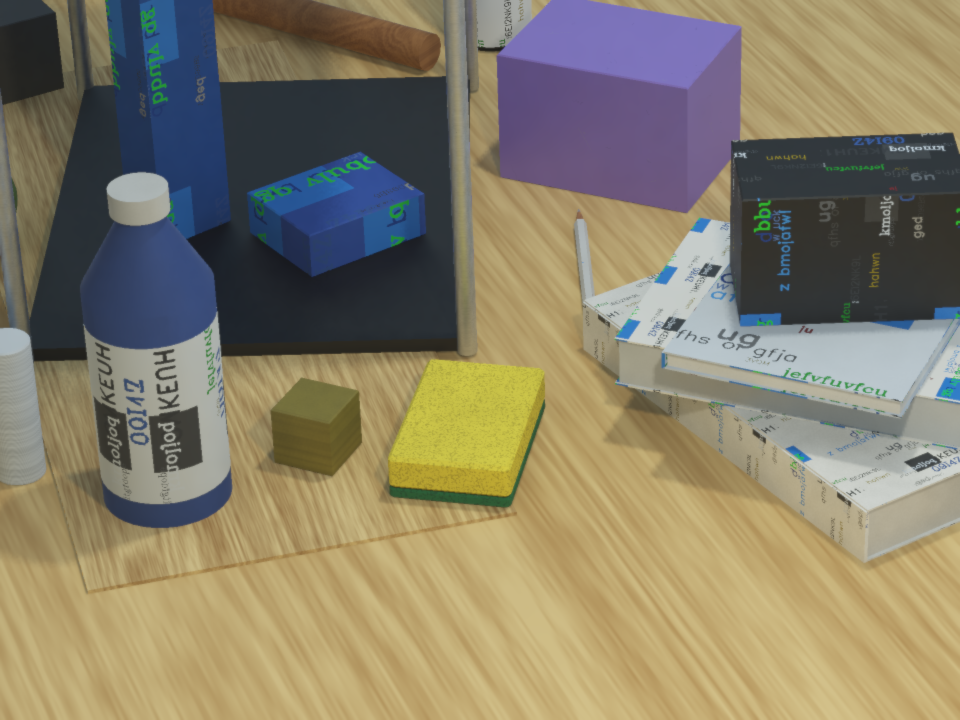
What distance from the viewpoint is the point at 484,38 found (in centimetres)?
206.1

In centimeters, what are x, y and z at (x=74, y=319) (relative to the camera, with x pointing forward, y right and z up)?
(177.7, -22.8, 2.3)

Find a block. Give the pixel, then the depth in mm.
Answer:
(316,426), 1635 mm

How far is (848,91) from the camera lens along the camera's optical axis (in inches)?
78.96

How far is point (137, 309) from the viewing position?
154.8cm

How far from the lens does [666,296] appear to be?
66.20 inches

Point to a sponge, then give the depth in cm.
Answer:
(467, 433), 163.5 cm

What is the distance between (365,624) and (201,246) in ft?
1.223

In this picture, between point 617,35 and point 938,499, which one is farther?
point 617,35

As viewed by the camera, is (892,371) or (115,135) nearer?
(892,371)

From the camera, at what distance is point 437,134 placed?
76.82 inches

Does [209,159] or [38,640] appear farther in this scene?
[209,159]

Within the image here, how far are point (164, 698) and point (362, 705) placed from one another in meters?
0.095

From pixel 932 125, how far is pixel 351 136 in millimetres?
360

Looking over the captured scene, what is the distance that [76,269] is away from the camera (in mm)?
1824

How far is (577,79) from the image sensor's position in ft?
6.113

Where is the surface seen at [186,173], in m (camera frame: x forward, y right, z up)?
(1.829, -0.170, 0.108)

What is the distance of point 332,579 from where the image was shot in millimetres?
1576

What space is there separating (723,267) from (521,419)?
0.490 feet
